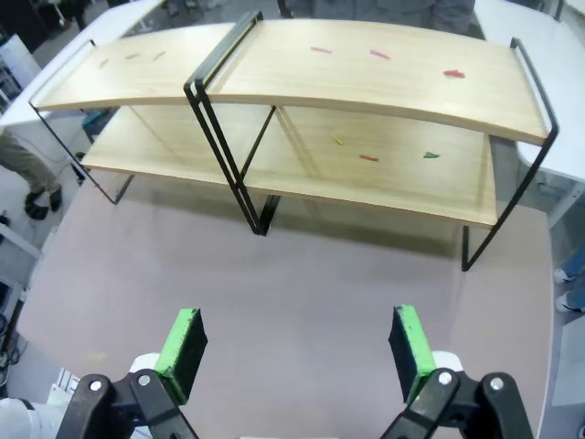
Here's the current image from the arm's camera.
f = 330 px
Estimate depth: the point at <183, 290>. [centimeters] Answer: 61.7 cm
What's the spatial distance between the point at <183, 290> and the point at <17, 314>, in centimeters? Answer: 194.2 cm
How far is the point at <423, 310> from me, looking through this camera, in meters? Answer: 0.530 m
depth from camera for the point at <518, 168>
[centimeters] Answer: 140.0 cm
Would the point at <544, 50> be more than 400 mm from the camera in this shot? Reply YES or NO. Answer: YES
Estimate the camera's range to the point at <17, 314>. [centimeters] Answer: 159.3 cm
